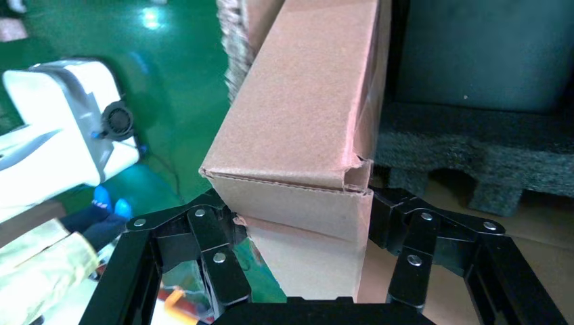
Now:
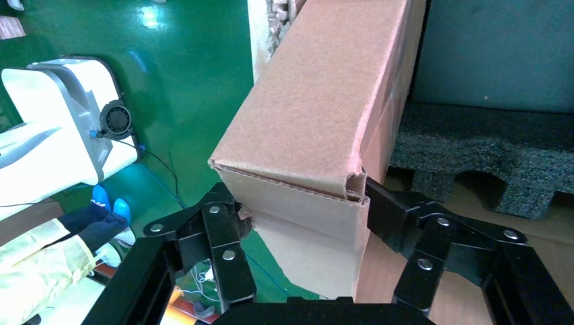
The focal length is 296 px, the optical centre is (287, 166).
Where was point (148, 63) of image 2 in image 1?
[149, 64]
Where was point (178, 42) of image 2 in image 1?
[179, 44]
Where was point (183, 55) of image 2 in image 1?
[184, 56]
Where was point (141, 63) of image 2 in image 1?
[142, 65]
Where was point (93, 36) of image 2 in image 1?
[94, 37]
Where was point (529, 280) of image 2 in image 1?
on the gripper
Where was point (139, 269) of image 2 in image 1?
on the gripper
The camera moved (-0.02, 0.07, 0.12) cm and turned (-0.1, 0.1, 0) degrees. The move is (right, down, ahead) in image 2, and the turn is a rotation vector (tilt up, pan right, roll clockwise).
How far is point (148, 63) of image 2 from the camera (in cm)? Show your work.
Match in image 1: (149, 64)
Lens distortion: small
Without the rotation = (149, 64) rotated by (0.1, -0.1, 0) degrees = (148, 63)
Disparity in x = 148 − 148 = 0 px, too small to triangulate
Depth ≈ 52.3 cm
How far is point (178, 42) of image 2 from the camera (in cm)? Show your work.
Match in image 1: (179, 44)
Lens distortion: small
Without the rotation = (179, 44) rotated by (0.1, -0.1, 0) degrees = (178, 43)
Disparity in y = 43 − 42 = 1 px, too small to triangulate
Depth ≈ 47.3 cm
